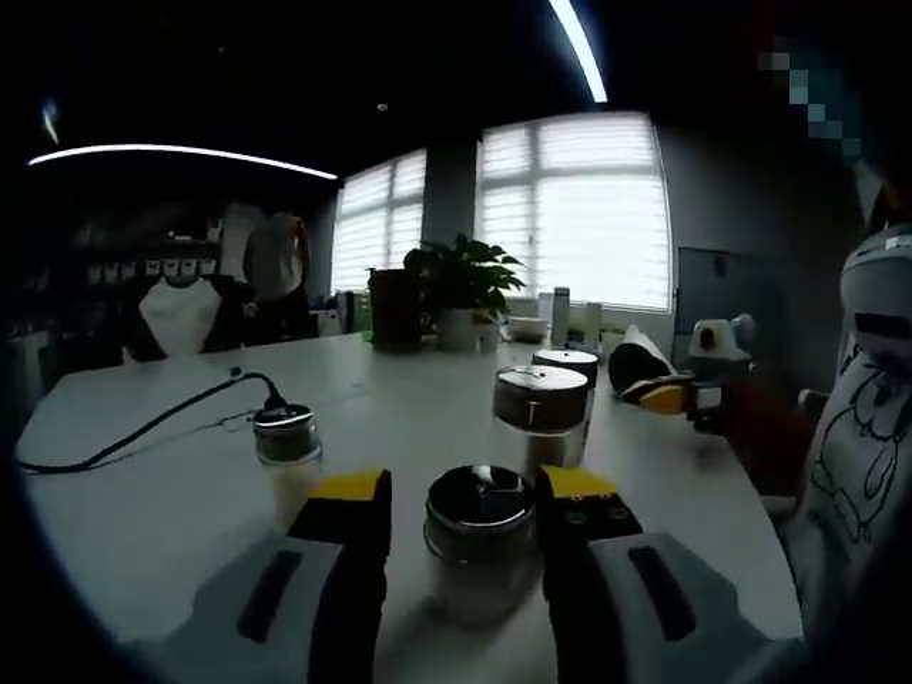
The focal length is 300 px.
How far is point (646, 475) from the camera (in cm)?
24.6
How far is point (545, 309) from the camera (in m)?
1.88
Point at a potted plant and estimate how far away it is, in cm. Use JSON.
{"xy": [463, 278], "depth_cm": 91.3}
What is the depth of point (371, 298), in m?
1.02
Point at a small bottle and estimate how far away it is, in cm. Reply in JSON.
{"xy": [562, 292], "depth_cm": 110.4}
